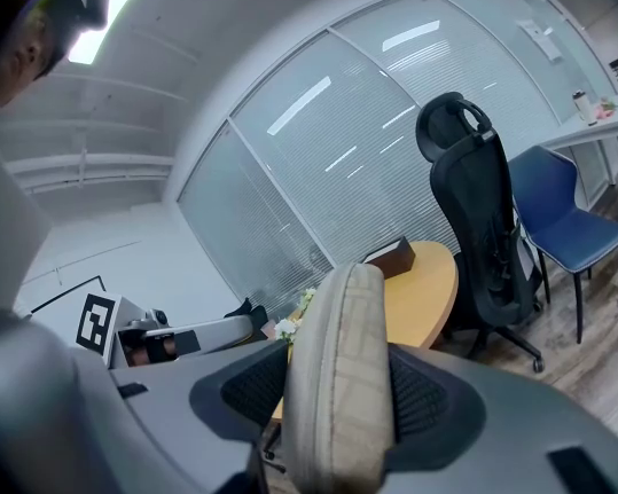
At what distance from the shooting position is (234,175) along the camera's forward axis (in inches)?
55.50

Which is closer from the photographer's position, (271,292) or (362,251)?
(362,251)

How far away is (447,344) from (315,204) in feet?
4.286

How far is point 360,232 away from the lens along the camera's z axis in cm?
112.2

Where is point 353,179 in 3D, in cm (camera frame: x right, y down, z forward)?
(28.1, -44.2, 106.3)

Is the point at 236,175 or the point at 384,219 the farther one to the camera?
the point at 236,175

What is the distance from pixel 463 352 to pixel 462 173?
1014 millimetres

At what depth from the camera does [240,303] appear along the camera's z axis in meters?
1.734

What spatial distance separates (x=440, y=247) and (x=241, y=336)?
653 mm

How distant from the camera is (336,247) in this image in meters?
1.212

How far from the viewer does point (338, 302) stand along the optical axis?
0.090 metres

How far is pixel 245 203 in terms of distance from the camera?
142.8 centimetres

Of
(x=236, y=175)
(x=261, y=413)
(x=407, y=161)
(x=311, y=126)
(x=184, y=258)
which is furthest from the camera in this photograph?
(x=184, y=258)

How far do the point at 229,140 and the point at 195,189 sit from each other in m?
0.641

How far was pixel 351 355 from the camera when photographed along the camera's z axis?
0.219 ft

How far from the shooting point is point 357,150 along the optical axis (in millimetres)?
1010

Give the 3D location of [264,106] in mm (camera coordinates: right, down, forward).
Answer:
(-380, -1109, 1173)
